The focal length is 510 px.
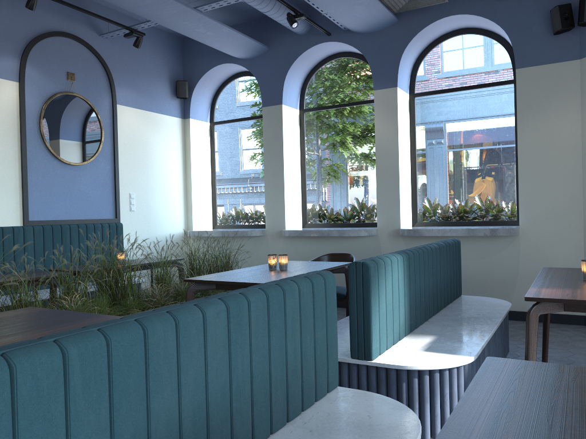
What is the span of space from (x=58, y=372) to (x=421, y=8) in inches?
232

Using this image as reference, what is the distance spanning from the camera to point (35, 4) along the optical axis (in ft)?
16.3

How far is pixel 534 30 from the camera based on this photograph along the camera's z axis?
5.29m

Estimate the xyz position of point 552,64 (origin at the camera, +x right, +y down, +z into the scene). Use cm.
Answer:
(267, -159, 522)

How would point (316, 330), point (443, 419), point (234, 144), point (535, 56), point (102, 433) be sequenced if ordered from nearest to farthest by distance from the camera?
point (102, 433) < point (316, 330) < point (443, 419) < point (535, 56) < point (234, 144)

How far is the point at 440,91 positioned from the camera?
246 inches

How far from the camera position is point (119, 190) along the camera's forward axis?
6.52m

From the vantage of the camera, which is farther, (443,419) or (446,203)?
(446,203)

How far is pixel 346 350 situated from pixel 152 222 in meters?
4.90

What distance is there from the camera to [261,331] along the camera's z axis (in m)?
1.66

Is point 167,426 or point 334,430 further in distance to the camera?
point 334,430

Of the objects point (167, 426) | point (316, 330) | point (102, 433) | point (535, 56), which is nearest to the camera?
point (102, 433)

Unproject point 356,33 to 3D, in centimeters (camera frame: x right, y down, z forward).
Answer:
(79, -230, 626)

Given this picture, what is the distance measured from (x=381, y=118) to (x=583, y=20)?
7.33 ft

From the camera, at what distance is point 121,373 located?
115cm

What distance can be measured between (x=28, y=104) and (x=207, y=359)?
512cm

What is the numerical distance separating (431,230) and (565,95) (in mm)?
1913

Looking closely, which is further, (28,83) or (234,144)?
(234,144)

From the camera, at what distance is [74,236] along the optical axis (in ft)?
19.3

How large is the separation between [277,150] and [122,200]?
7.05ft

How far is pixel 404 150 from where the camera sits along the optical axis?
6.25m

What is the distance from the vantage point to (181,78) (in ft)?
25.0

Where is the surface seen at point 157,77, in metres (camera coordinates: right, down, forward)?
(-1.92, -2.01, 7.18)
